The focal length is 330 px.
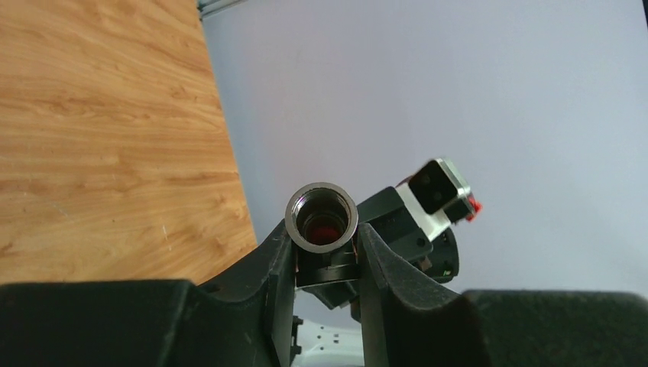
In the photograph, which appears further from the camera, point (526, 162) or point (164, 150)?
point (526, 162)

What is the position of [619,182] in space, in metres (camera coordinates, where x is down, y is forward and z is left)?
(-0.010, 0.705, -0.626)

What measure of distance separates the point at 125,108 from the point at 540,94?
2.684ft

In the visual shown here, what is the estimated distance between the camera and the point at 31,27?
396 mm

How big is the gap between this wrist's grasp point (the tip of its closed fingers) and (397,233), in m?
0.148

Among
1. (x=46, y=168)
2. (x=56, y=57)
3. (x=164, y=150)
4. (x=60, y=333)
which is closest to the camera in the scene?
(x=60, y=333)

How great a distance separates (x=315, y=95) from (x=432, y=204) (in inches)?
23.70

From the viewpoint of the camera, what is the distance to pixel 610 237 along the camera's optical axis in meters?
0.718

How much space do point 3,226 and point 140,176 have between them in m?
0.196

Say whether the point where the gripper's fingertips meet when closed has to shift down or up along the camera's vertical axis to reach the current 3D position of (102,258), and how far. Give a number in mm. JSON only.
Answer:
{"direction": "down", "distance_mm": 73}

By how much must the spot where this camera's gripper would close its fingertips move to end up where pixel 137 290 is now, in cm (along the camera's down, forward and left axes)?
(-0.8, -11.5, 1.9)

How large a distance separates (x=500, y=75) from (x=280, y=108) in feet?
1.737

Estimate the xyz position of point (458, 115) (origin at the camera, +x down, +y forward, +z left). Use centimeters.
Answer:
(-16.5, 76.6, -30.1)

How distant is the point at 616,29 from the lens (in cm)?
68.2

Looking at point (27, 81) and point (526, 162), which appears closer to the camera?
point (27, 81)

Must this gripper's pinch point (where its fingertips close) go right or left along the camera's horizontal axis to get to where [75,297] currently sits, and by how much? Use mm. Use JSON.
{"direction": "left", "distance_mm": 25}

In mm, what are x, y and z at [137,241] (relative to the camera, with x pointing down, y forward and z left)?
(78, 471, 277)

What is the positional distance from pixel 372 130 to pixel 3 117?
0.652 m

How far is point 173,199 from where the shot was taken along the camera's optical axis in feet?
1.848

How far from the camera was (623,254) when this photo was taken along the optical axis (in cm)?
71.5

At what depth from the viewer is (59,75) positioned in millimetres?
414

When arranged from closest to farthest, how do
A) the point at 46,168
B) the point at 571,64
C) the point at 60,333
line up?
1. the point at 60,333
2. the point at 46,168
3. the point at 571,64

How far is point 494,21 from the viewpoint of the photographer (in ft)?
2.402

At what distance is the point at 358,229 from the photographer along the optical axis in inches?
5.10

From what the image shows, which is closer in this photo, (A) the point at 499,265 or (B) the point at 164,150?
(B) the point at 164,150

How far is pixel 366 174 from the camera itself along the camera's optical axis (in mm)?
823

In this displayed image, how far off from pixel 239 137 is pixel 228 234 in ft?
0.972
